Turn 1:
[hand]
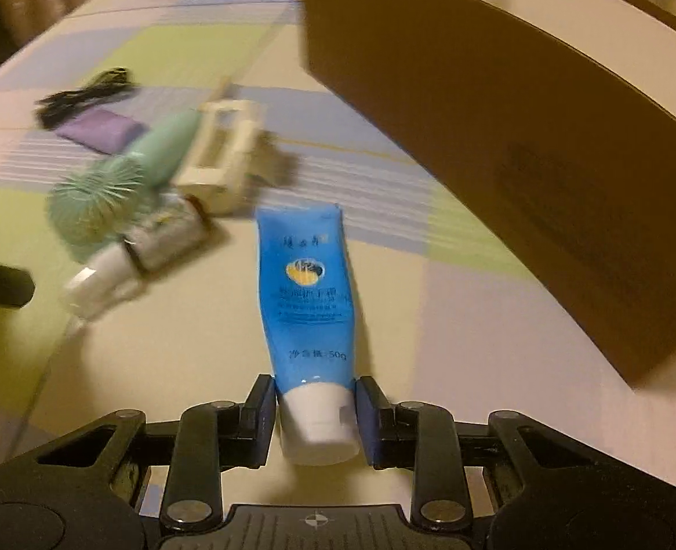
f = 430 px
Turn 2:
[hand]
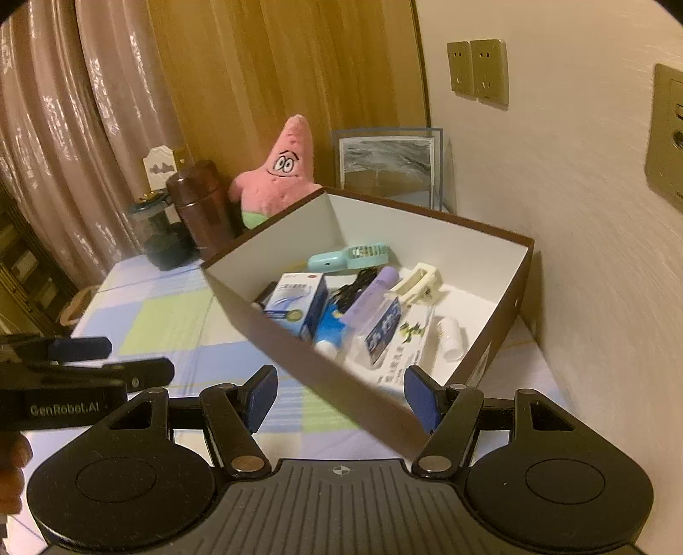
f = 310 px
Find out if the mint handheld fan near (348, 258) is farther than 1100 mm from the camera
no

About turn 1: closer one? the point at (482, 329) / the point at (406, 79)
point at (482, 329)

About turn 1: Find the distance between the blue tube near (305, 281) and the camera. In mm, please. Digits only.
174

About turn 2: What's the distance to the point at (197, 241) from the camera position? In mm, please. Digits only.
599

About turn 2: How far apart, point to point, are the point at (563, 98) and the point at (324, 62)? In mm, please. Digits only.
457

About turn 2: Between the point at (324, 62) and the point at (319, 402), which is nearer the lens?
point at (319, 402)

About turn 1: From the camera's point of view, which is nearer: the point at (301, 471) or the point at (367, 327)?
point at (301, 471)

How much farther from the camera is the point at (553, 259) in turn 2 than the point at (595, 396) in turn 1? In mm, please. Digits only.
113

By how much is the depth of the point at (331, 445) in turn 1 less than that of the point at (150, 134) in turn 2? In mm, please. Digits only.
1094

